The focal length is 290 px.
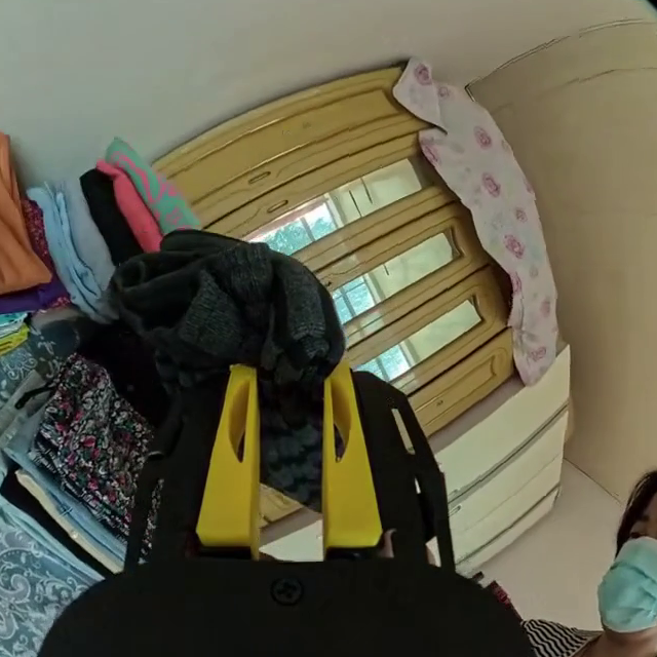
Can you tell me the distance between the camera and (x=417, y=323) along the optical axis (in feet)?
5.593

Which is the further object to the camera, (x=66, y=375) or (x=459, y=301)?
(x=459, y=301)

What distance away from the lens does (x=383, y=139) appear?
1.346 meters

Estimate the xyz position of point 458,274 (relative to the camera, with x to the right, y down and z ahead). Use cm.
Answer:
(79.5, -34.3, 169.4)

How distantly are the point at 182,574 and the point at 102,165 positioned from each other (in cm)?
104.8

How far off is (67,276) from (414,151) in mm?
1651

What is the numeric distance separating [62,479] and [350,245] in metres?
1.458

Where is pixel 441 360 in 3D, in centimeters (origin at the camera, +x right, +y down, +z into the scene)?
(73.3, 18.8, 179.3)

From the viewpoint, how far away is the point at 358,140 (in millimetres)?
1308

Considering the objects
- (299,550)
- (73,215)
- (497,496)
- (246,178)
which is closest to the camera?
(73,215)

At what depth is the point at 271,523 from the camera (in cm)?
173.6

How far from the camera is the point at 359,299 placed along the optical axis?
1591mm

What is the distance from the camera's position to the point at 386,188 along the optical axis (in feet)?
4.793

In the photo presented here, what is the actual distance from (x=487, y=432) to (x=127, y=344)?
92.37 inches

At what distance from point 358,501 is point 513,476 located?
10.335ft

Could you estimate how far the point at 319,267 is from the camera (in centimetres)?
144.6

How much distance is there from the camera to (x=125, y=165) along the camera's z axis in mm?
664

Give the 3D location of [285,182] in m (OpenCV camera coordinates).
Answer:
(-0.176, -0.681, 1.255)

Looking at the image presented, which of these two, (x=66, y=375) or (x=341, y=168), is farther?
(x=341, y=168)

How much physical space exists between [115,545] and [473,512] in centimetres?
296.8

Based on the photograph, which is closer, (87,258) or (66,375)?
(66,375)

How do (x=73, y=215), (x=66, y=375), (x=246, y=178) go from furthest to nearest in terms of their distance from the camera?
(x=246, y=178) → (x=73, y=215) → (x=66, y=375)

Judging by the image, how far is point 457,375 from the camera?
6.051 ft
